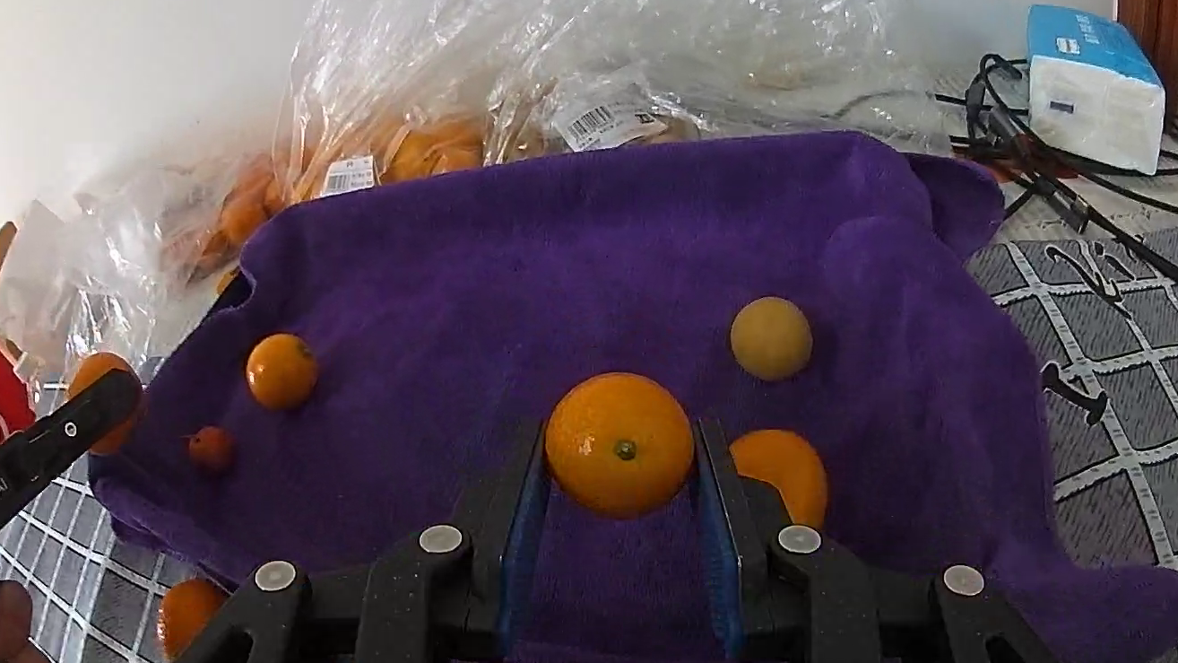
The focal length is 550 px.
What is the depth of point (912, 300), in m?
0.150
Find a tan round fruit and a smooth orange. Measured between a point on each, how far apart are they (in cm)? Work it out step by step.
Tan round fruit: at (770, 336), depth ~ 16.5 cm
Smooth orange: at (616, 438), depth ~ 9.9 cm
Offset in the image plane ~ 4.9 cm
Depth offset = 16.5 - 9.9 = 6.6 cm
Straight-line distance = sqrt(offset in the image plane**2 + depth offset**2) = sqrt(4.9**2 + 6.6**2) = 8.2 cm
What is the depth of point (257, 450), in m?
0.201
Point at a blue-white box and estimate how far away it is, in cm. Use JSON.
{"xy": [1074, 114], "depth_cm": 21.6}
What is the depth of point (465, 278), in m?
0.254
